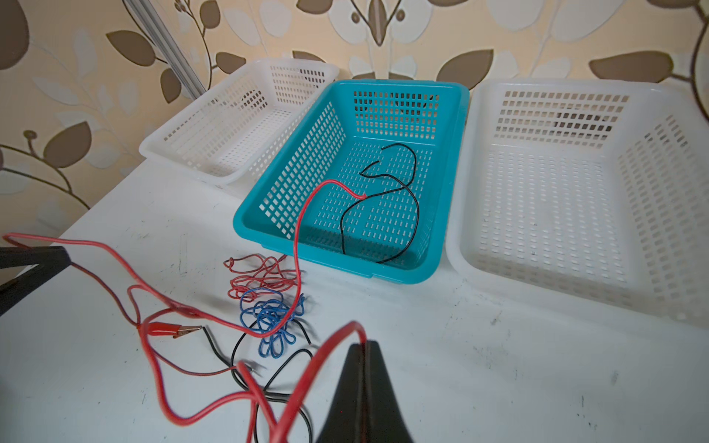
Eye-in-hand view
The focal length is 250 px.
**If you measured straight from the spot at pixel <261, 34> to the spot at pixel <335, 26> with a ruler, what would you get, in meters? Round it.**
~0.17 m.

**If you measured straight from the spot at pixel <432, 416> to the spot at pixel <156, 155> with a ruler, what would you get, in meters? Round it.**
~0.59 m.

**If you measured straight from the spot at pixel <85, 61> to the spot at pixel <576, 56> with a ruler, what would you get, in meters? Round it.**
~0.98 m.

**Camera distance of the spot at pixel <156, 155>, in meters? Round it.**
~0.46 m.

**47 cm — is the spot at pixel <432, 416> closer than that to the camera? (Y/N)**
Y.

